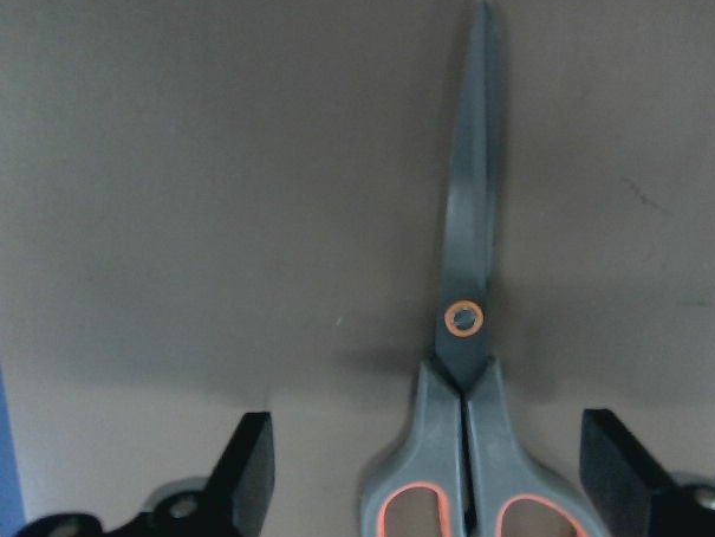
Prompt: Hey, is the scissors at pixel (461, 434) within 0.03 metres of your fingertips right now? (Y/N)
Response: Y

